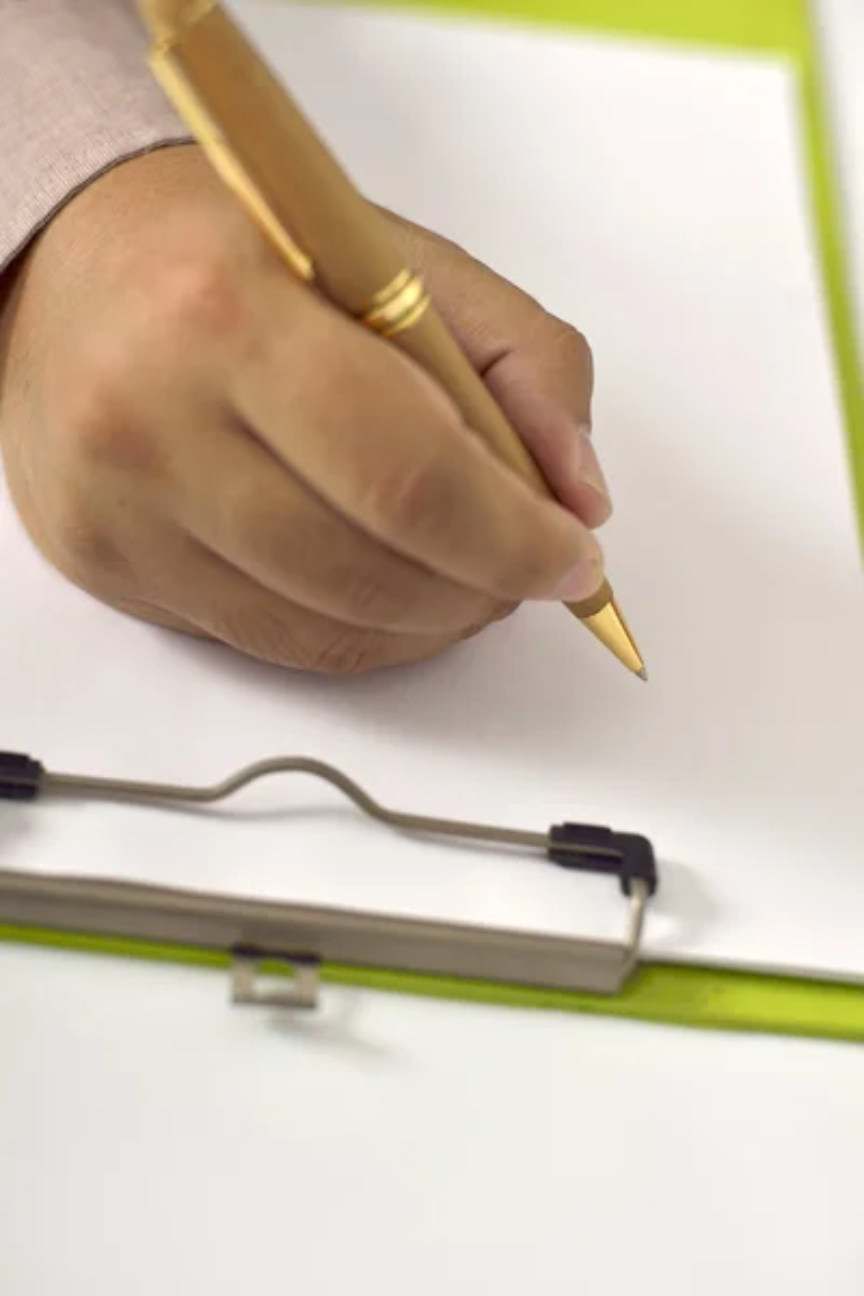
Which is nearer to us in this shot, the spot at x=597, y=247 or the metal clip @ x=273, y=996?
The metal clip @ x=273, y=996.
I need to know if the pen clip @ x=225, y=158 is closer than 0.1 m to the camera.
No.
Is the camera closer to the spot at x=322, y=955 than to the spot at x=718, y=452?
Yes.
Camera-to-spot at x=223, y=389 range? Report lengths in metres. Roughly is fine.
0.28 m.
